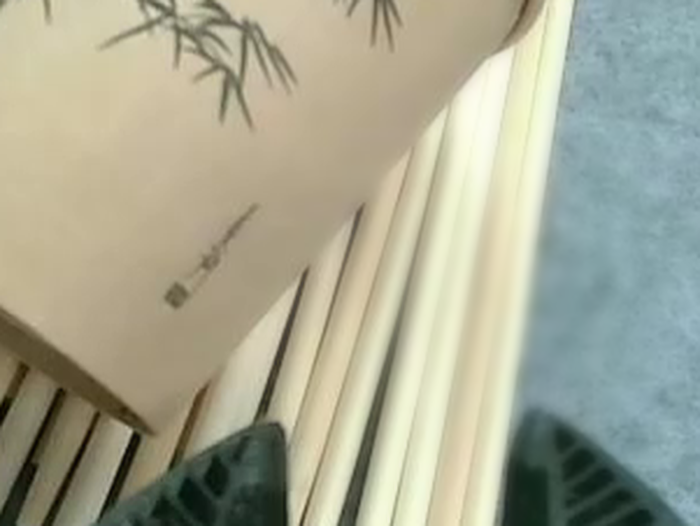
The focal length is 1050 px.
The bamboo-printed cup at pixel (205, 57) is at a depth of 123mm.
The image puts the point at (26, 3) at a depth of 123mm.
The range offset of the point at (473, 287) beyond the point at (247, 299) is 47mm.
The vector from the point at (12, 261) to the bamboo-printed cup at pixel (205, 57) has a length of 32mm.
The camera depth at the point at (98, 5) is 122mm.
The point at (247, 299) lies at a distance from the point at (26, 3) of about 45mm.
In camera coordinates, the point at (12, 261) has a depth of 117mm.
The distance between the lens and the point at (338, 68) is 131mm.
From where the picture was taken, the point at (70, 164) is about 119mm away.
